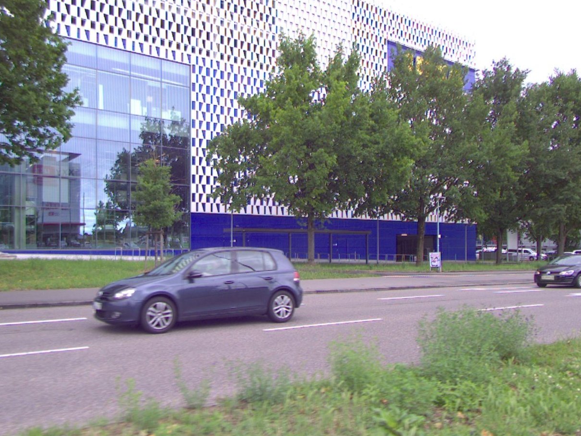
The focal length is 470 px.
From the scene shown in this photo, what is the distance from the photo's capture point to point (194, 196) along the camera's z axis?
4001 centimetres

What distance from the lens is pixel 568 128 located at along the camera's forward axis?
46.2 m

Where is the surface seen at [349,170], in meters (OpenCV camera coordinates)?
(3.53, -2.81, 29.83)

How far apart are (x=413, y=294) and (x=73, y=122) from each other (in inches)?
507

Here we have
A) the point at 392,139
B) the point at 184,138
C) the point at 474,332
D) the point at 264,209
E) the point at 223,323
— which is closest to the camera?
the point at 474,332

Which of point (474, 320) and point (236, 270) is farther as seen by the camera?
point (236, 270)

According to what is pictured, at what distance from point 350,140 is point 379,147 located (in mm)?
1664

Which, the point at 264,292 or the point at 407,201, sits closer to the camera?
the point at 264,292

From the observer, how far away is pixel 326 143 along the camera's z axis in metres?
30.3

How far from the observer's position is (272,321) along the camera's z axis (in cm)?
916

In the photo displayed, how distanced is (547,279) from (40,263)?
22708 mm

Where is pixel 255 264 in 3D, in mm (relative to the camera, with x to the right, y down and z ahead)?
(-694, 878, 9281)

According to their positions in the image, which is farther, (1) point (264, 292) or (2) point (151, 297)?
(1) point (264, 292)

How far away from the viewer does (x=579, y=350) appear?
6.32 metres

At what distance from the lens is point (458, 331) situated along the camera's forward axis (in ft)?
16.9

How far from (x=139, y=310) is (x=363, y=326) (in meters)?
4.07

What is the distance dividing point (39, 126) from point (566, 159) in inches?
1687

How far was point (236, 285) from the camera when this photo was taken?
8865 mm

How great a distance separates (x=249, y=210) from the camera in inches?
1720

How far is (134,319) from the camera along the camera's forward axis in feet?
30.0

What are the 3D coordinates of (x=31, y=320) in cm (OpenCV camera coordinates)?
(-515, 196, 886)

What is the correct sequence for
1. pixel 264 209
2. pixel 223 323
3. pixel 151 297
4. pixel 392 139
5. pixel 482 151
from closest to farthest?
pixel 151 297, pixel 223 323, pixel 392 139, pixel 482 151, pixel 264 209

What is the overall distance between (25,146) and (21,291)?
618 centimetres
